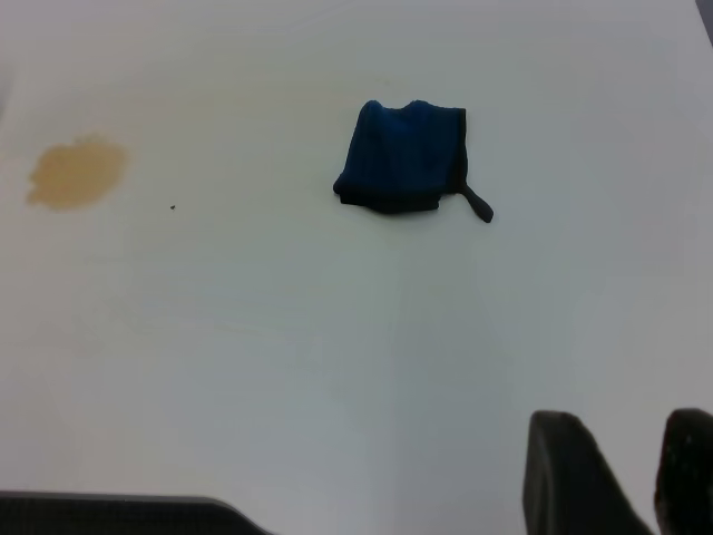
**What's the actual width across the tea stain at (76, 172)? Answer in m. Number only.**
0.088

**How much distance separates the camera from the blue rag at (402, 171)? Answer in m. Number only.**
0.590

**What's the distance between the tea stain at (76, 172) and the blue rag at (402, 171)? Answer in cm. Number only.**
29.1

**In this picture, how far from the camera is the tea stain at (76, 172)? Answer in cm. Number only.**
60.9

